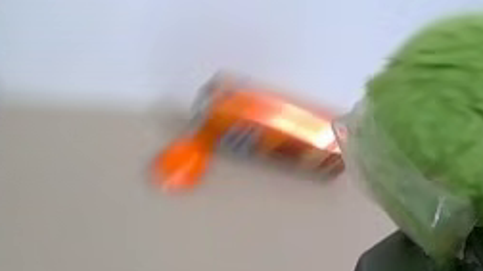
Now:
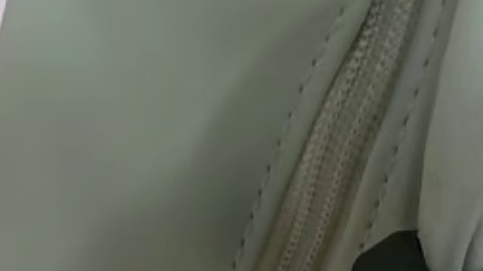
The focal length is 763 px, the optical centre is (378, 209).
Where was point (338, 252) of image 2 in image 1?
out of view
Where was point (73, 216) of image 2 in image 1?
out of view
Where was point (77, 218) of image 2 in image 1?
out of view
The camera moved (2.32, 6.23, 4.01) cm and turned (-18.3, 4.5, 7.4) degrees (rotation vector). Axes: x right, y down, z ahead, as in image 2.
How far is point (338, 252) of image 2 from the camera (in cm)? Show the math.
Same point in image 1: out of view, so can't triangulate
Depth ≈ 10.3 cm
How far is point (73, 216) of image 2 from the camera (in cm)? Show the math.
Same point in image 1: out of view, so can't triangulate
Depth ≈ 10.8 cm
